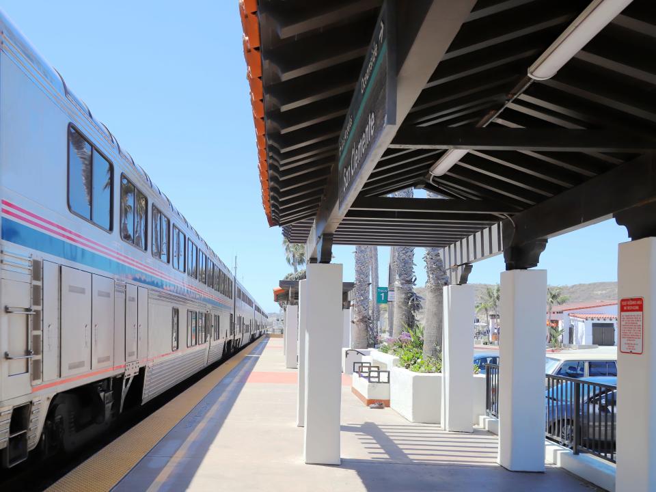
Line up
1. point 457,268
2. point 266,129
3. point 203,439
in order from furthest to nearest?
point 457,268
point 203,439
point 266,129

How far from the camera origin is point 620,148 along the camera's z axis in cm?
500

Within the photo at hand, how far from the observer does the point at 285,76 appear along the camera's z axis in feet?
13.2

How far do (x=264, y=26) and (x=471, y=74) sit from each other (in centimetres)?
175

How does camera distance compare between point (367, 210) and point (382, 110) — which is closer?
point (382, 110)

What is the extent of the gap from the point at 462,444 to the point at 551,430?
1166 millimetres

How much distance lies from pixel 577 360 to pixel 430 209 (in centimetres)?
593

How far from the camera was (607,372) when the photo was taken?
1227cm

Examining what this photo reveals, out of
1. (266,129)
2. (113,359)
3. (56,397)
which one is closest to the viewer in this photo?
(266,129)

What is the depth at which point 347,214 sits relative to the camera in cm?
807

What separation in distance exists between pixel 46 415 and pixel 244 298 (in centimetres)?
3059

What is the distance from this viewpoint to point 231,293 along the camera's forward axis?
25.9 metres

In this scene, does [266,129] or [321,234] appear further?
[321,234]

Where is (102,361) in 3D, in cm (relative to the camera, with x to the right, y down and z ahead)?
(-228, 117, 705)

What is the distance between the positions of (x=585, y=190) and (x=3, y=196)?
4.74 metres

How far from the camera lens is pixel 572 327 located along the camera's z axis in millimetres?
58594

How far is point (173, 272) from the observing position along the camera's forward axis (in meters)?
12.0

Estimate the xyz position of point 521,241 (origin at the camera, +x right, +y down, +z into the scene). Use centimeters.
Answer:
(216, -5, 784)

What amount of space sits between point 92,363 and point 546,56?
192 inches

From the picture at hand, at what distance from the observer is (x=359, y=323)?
2659 centimetres

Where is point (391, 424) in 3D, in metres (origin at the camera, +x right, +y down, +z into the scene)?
(0.98, 2.76, 10.80)

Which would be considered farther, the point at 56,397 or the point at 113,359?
the point at 113,359

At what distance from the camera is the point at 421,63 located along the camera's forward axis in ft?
9.29
